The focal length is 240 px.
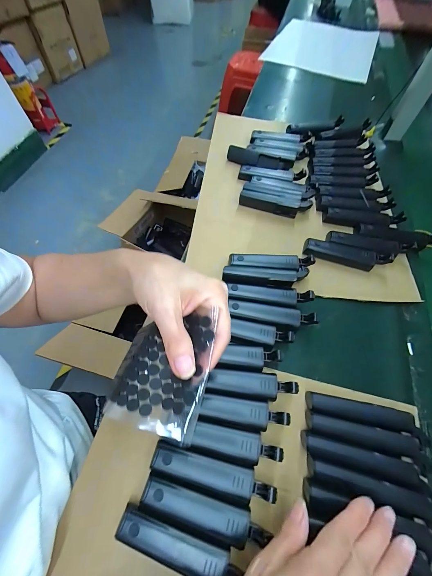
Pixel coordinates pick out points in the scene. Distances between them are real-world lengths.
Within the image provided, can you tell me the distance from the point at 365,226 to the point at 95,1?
273.1cm

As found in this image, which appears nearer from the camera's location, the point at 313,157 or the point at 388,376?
the point at 388,376

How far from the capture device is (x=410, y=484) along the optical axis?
9.93 inches

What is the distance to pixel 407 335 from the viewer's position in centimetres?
36.4

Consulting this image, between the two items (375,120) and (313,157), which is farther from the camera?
(375,120)

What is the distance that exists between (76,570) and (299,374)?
36.4cm

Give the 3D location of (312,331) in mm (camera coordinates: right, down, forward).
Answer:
(147, 66, 371)

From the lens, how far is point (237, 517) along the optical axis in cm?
24.9

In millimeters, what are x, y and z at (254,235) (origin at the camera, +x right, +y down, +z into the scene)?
(79, -110, 505)

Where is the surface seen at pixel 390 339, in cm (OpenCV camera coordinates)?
(25.9, 7.7, 36.3)

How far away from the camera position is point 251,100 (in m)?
0.70

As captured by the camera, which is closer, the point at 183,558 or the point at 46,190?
the point at 183,558

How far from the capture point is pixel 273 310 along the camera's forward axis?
1.209ft

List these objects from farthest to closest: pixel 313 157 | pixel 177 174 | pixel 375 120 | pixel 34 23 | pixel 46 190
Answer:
pixel 34 23 > pixel 46 190 > pixel 177 174 > pixel 375 120 > pixel 313 157

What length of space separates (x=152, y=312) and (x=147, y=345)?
3.6 centimetres

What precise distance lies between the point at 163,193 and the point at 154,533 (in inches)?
40.10

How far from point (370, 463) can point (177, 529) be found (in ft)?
0.70

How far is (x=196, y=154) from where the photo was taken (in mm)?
1094

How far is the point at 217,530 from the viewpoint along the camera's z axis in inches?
9.61

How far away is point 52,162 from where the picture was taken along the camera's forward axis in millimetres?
1497

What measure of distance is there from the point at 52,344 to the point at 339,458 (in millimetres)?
709

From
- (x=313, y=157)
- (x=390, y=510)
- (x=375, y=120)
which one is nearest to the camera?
(x=390, y=510)

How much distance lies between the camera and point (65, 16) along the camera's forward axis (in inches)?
67.19
